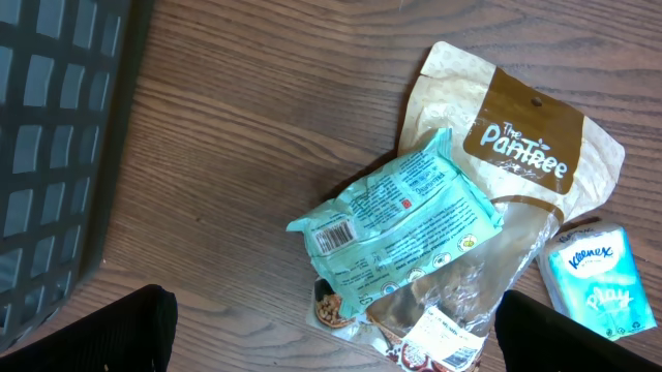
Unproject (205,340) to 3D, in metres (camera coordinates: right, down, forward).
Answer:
(-0.112, 0.136, 0.296)

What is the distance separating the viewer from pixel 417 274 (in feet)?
0.696

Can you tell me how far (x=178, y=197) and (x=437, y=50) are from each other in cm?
22.9

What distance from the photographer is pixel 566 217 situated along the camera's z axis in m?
0.207

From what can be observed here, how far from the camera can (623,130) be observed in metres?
0.233

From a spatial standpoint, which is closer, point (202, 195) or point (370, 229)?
point (370, 229)

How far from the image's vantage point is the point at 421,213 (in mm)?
211

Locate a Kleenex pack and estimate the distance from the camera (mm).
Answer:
[600, 284], 221 mm

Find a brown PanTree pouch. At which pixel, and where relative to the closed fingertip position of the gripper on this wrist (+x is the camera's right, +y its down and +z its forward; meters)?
[517, 155], offset (0.116, -0.054, 0.112)

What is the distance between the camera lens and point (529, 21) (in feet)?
0.755

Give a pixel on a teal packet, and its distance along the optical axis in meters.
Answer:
(398, 222), 0.217 meters

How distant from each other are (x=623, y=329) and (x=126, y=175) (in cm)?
38.7

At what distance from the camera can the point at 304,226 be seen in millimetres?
224

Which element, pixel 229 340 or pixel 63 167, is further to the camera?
pixel 229 340

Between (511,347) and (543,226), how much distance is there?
0.478ft

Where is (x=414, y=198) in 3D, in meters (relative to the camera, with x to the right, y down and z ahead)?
(0.052, 0.007, 0.212)

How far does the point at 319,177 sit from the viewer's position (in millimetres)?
262

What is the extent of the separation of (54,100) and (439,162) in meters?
0.221

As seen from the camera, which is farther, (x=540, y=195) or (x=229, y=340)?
(x=229, y=340)

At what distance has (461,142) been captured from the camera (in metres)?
0.217
